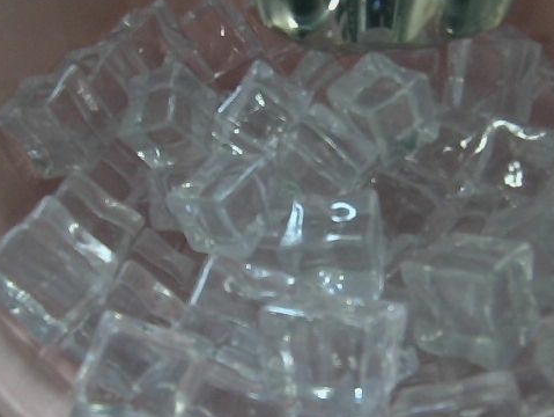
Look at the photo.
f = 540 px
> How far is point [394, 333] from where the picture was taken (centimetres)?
Roughly 13.0 cm.
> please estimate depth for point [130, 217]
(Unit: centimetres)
Roughly 17.2 cm.
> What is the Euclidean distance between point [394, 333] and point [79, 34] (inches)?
Roughly 5.6 in.
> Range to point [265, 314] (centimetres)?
Roughly 13.6 cm.
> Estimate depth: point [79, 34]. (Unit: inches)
Roughly 7.3 in.
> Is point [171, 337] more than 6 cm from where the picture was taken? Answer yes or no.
Yes.
